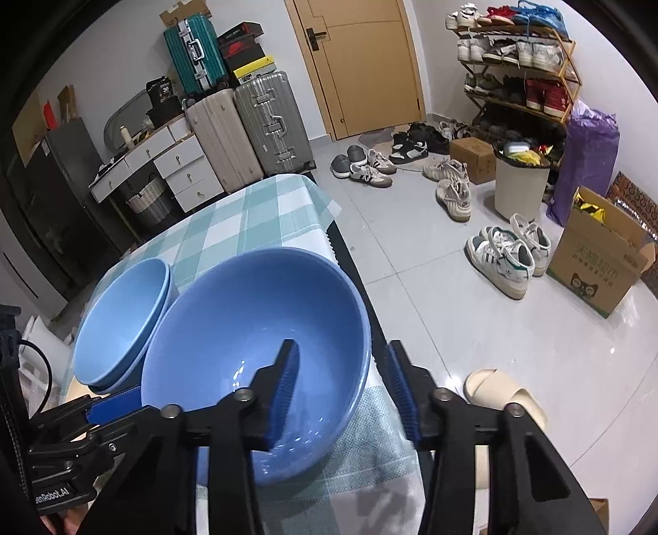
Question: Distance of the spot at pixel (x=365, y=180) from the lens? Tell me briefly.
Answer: That's 141.2 cm.

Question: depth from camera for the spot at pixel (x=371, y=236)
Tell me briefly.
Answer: About 111.6 cm from the camera.

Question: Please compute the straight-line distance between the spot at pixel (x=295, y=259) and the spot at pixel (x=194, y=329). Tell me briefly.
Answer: Estimated: 11.8 cm.

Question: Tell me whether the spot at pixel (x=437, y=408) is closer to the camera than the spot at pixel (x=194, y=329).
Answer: yes

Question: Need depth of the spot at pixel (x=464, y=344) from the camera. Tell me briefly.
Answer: 69.9 cm, roughly.

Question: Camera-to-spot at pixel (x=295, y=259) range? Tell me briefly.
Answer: The depth is 20.4 cm.

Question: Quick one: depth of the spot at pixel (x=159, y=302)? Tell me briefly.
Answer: I'd estimate 20.0 cm.

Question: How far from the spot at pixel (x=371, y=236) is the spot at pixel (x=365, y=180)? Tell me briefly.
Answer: About 49.8 cm apart.

